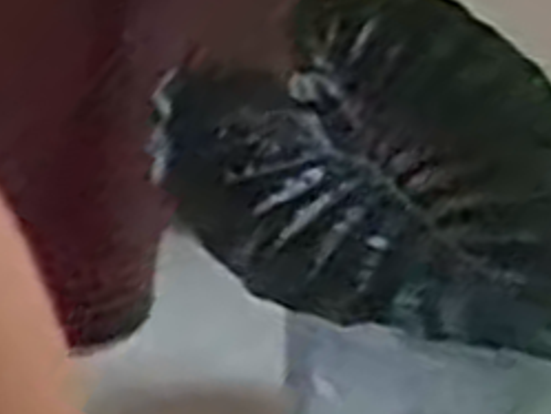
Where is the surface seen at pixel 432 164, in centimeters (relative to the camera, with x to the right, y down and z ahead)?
(11.4, -3.0, 128.3)

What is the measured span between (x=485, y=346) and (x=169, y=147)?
0.288m

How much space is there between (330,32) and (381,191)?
161 mm

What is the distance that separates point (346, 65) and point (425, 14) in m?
0.071

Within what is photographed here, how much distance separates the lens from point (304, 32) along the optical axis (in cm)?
136.2

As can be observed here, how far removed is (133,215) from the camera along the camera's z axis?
1584 millimetres

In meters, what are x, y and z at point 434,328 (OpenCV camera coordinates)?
(0.104, 0.080, 1.152)

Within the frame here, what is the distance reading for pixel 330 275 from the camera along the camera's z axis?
3.925 ft

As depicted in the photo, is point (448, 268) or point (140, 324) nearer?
point (448, 268)

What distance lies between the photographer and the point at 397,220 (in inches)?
48.69

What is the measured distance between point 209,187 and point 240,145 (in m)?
0.063

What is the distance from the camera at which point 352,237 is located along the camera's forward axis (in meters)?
1.219

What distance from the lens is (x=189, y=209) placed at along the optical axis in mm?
1236

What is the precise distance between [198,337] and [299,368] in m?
0.417

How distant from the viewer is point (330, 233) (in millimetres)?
1224

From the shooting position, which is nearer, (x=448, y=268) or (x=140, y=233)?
(x=448, y=268)

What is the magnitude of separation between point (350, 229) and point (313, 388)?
11.4 cm

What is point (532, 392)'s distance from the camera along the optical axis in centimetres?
118.4

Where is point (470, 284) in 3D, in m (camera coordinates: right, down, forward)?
(0.130, 0.052, 1.179)

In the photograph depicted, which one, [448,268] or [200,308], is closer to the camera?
[448,268]

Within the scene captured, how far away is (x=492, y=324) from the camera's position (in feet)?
3.789
